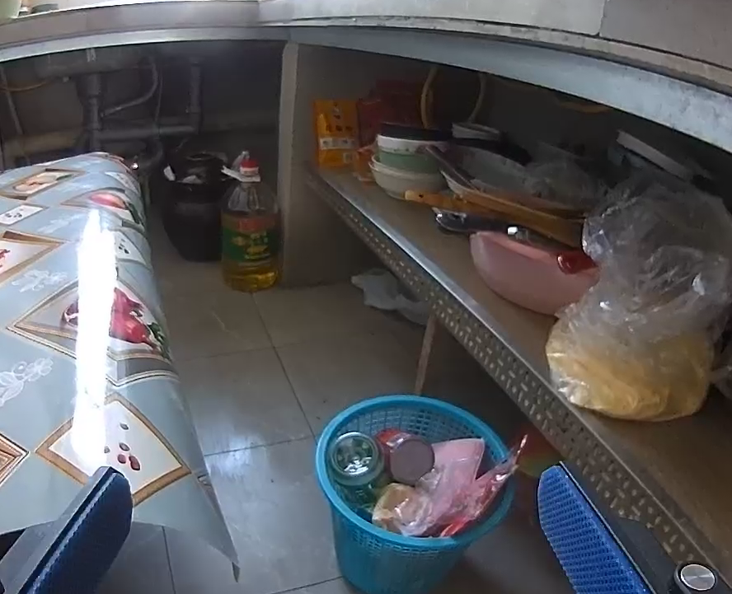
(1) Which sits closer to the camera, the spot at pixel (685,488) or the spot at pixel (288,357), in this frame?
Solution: the spot at pixel (685,488)
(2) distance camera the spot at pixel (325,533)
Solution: about 0.722 meters
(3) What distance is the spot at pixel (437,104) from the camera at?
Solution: about 1.242 meters
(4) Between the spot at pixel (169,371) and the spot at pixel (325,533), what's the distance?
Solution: about 0.497 meters
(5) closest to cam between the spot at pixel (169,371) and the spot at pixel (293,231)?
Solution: the spot at pixel (169,371)
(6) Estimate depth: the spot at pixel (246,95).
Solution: about 1.576 meters
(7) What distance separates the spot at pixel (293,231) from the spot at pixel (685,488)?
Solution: about 1.095 meters
